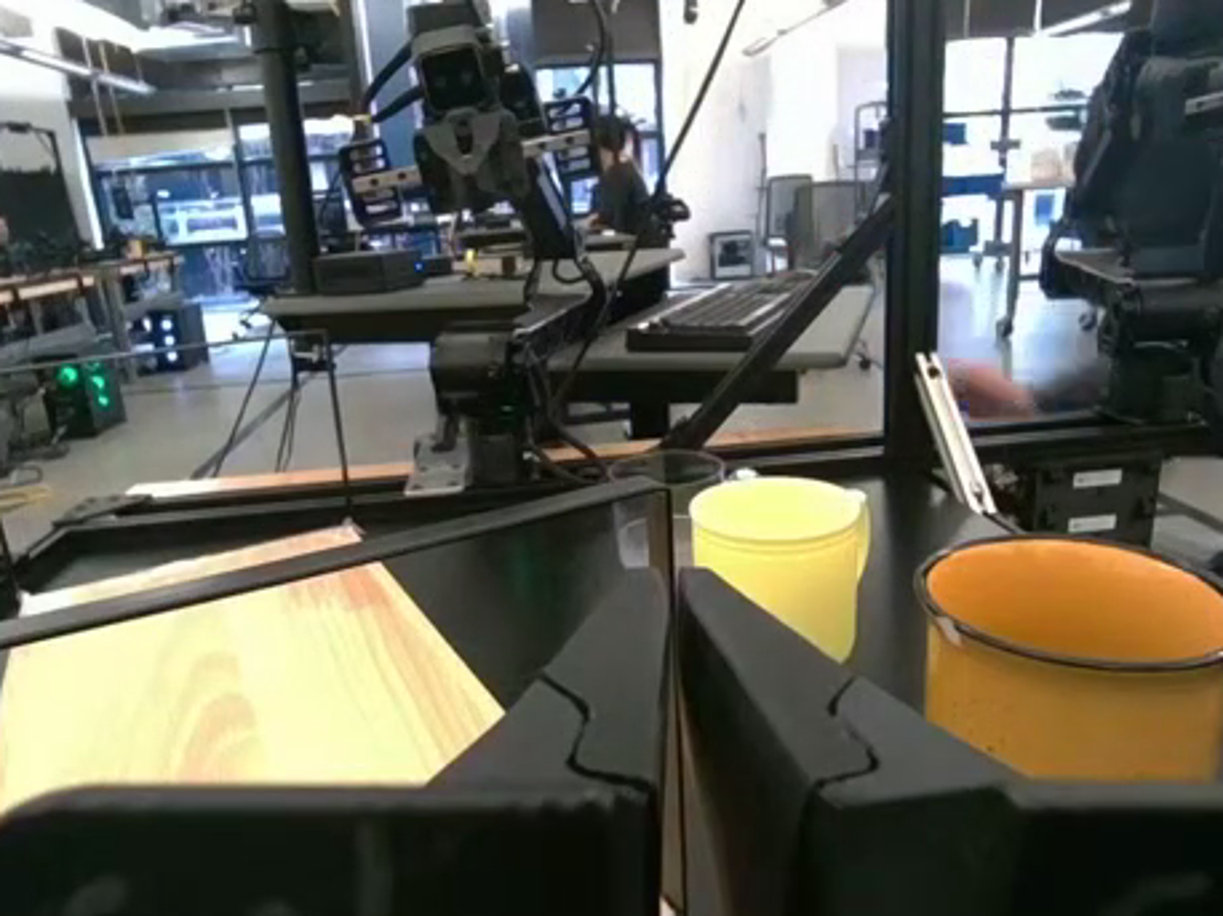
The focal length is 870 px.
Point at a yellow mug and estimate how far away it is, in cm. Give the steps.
Position in the image: (778, 524)
Edge pixels: (694, 551), (861, 576)
Span in pixels = √((861 − 694)² + (576 − 551)²) = 169 px
Physical span ≈ 8.6 cm
Distance = focal length × physical span / span in pixels = 870 × 8.6 / 169 = 44.3 cm
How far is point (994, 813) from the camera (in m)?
0.04
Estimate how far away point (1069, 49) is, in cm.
454.3
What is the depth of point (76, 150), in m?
5.11
